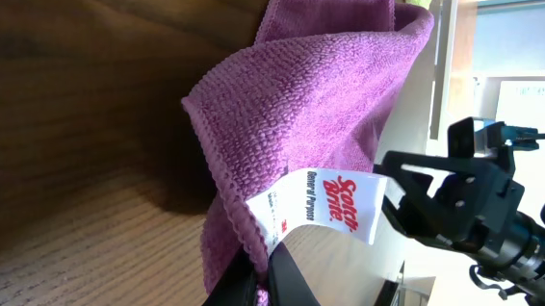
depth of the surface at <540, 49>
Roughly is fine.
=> Depth: 102 inches.
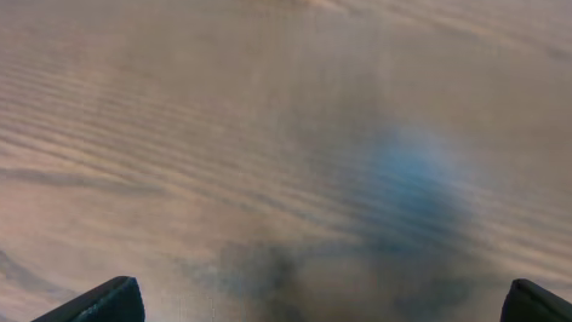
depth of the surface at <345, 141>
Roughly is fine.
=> Depth: 10 inches.
